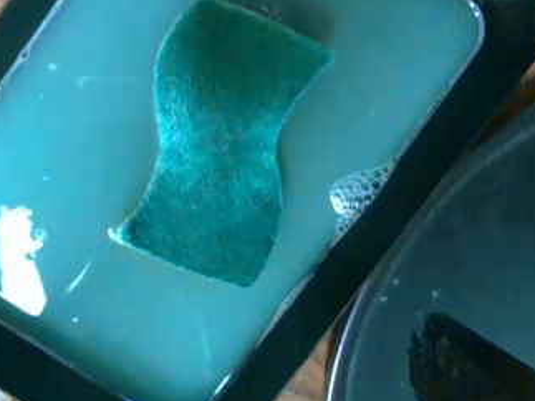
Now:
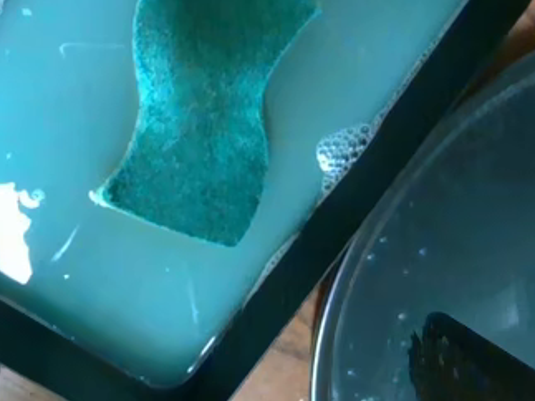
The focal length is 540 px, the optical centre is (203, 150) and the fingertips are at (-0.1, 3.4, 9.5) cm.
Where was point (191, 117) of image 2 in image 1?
[208, 160]
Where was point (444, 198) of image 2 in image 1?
[457, 241]
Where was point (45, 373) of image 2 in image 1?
out of view
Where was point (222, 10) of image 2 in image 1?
[240, 58]
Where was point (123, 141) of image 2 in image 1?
[142, 181]
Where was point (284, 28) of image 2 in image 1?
[299, 76]
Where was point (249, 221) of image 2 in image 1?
[263, 262]
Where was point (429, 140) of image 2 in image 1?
[442, 184]
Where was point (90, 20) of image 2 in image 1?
[114, 65]
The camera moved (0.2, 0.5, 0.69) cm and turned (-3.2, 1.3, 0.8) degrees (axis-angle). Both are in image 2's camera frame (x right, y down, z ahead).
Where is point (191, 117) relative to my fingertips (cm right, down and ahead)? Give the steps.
In image 1: (208, 160)
Lens distortion: small
Without the rotation = (208, 160) rotated by (3.2, -1.3, -0.8) degrees = (196, 130)
Parallax in y = 130 - 117 = 13 px
Pixels from centre = 130 - 150 = -20 px
Depth = (focal length * move down - pixels from centre * move ahead) / parallax = (540 * 0.5 - (-20) * 0.69) / 13 = (270 - (-13.8)) / 13 = 283.8 / 13 = 21.8 cm
Right of the camera = (x - centre x) * depth / focal length = (191 - 203) * 21.8 / 540 = -0.5 cm
Down from the camera = (y - centre y) * depth / focal length = (117 - 150) * 21.8 / 540 = -1.3 cm
Offset = (right, down, depth) - fingertips = (-0.5, -1.3, 21.8) - (-0.1, 3.4, 9.5) = (-0.4, -4.7, 12.3) cm
Between the fingers? no
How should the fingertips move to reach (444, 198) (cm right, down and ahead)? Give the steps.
In image 1: (457, 241)
Lens distortion: small
Without the rotation = (457, 241) rotated by (3.2, -1.3, -0.8) degrees = (441, 206)
Parallax in y = 206 - 198 = 8 px, too small to triangulate
Depth by eye: about 26.5 cm
Right of the camera = (x - centre x) * depth / focal length = (444 - 203) * 26.5 / 540 = 11.8 cm
Down from the camera = (y - centre y) * depth / focal length = (198 - 150) * 26.5 / 540 = 2.4 cm
Offset = (right, down, depth) - fingertips = (11.8, 2.4, 26.5) - (-0.1, 3.4, 9.5) = (11.9, -1.0, 17.0) cm
Between the fingers? no
